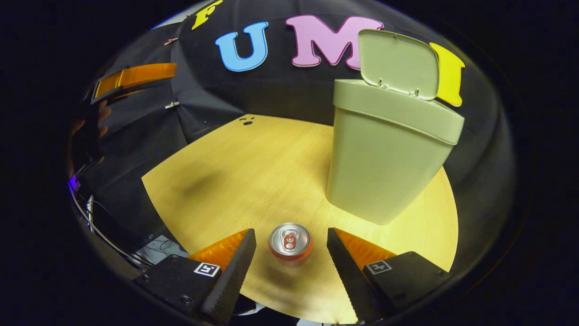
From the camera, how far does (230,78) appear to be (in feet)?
2.024

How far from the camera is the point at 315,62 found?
0.425m

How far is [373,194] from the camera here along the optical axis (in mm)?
234

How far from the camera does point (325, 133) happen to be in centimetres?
61.9

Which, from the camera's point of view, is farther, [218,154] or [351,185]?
[218,154]

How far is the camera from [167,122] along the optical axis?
0.746 metres

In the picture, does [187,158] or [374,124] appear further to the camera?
[187,158]

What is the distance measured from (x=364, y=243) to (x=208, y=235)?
12.12 inches

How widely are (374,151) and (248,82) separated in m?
0.690

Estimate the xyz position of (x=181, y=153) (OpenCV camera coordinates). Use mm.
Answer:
(-494, -56, 563)

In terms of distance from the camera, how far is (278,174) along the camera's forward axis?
42.0cm

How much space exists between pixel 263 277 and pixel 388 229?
27.8cm

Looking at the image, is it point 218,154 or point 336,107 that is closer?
point 336,107

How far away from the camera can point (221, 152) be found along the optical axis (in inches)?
21.29

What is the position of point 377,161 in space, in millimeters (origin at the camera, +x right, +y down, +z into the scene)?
(132, -3, 197)

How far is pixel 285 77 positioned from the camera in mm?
538

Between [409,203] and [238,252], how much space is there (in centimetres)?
26.4

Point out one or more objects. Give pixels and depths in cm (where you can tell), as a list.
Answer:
- upright pop can (290,242)
- garbage bin (382,150): 18.2 cm
- table (251,173): 43.1 cm
